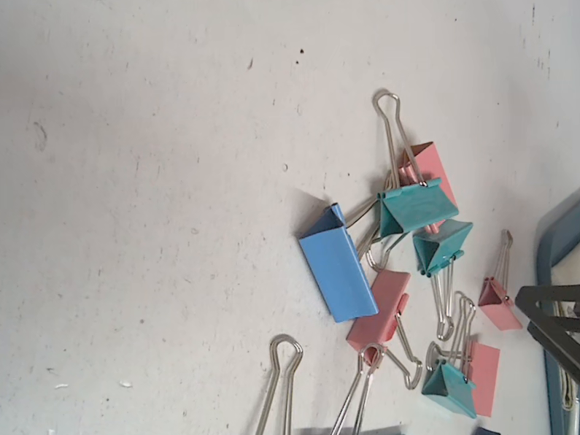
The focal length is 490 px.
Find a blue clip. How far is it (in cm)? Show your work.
Position in the image: (331, 255)
Edge pixels: (317, 220), (356, 317)
Size in pixels = sqrt((356 - 317)^2 + (317 - 220)^2) = 105 px
True size: about 5.4 cm
Depth = focal length * true size / size in pixels = 490 * 5.4 / 105 = 25.2 cm
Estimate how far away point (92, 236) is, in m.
0.175
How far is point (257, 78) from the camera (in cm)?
22.9
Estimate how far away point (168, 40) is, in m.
0.196
